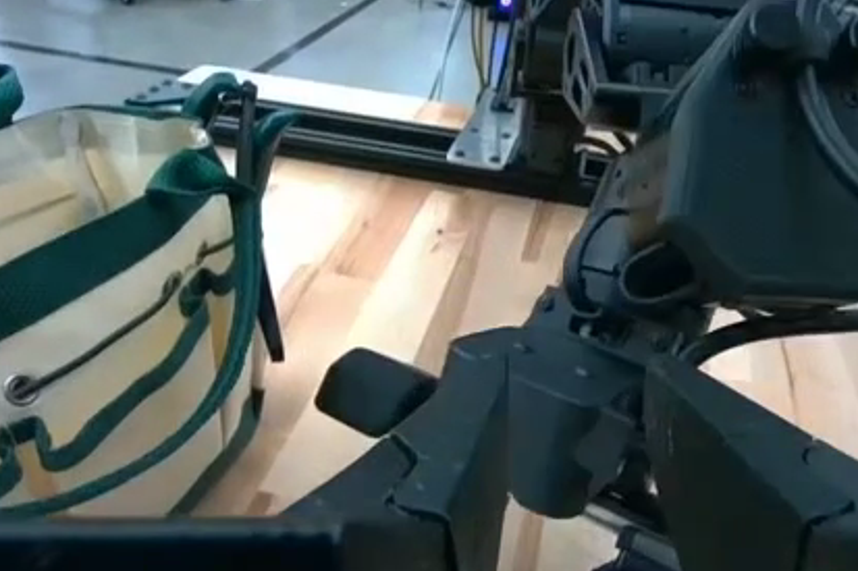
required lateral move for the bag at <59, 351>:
Left
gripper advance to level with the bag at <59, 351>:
3 inches
